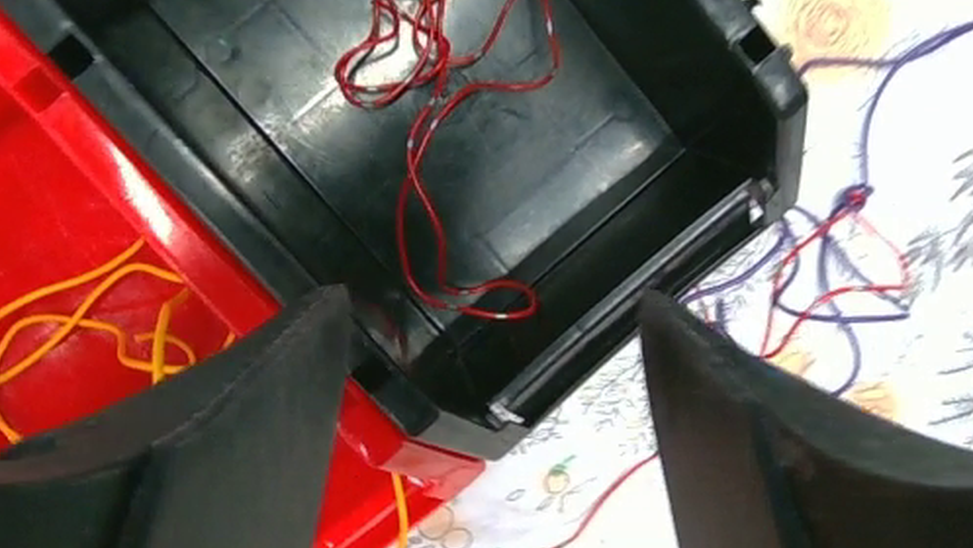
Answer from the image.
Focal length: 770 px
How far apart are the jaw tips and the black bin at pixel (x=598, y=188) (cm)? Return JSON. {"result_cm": 10.5}
